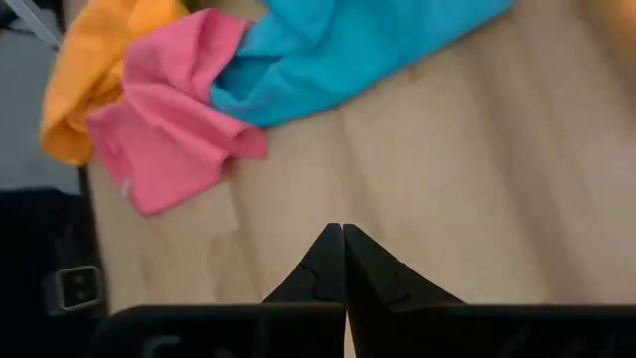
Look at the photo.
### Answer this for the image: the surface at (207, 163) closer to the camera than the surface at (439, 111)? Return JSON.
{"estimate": false}

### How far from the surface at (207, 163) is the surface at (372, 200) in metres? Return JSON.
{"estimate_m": 0.176}

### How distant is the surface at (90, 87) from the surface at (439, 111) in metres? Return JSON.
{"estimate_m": 0.382}

